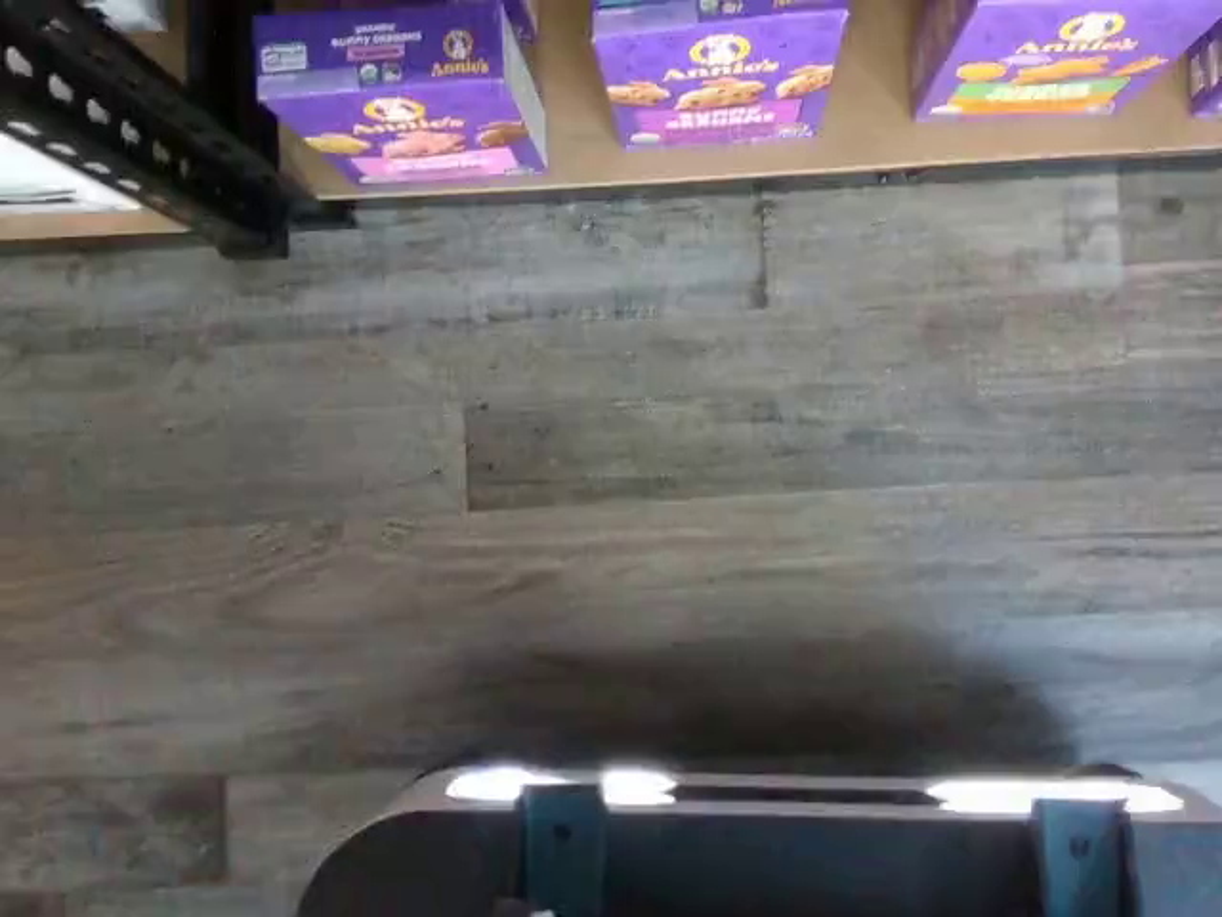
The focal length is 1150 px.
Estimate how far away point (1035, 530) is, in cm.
86.1
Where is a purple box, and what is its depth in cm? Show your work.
Pixel: (697, 71)
Edges: (602, 74), (831, 74)
Apparent size = 831 − 602 = 229 px
Physical size ≈ 13.9 cm
Depth = focal length × physical size ÷ apparent size = 1150 × 13.9 ÷ 229 = 69.8 cm
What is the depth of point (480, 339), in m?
0.901
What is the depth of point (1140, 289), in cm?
86.3
